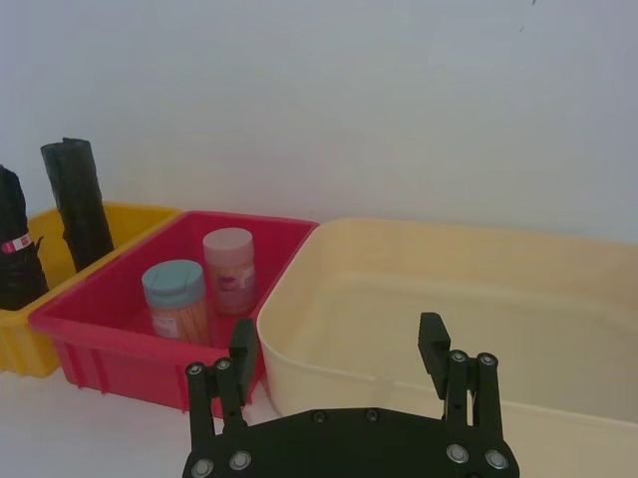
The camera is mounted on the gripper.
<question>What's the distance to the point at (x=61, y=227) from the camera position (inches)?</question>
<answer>18.6 inches.</answer>
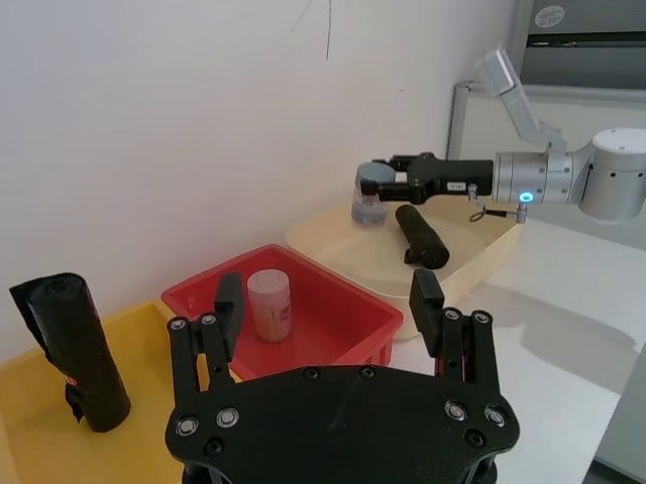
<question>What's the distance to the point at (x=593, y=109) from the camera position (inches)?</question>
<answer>29.8 inches.</answer>
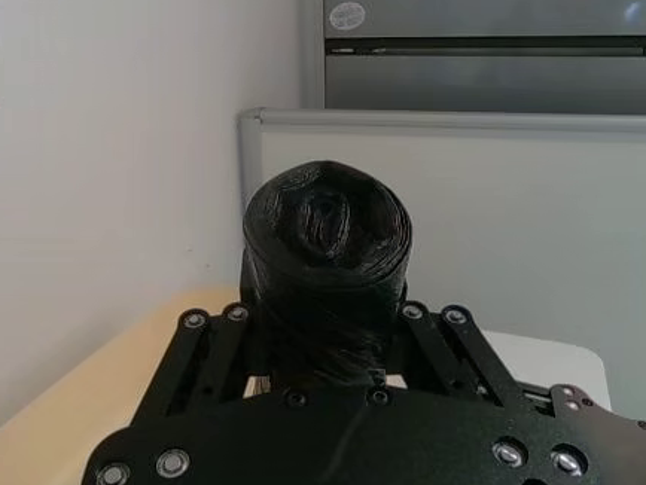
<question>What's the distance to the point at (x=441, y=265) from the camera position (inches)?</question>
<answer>32.8 inches.</answer>
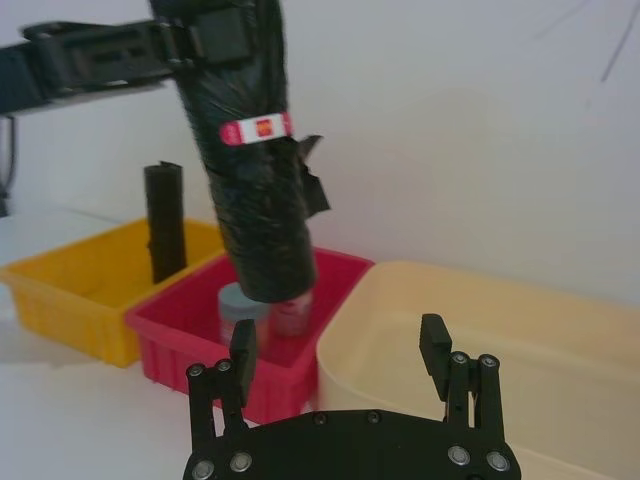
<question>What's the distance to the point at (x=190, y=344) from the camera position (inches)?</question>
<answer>12.9 inches.</answer>
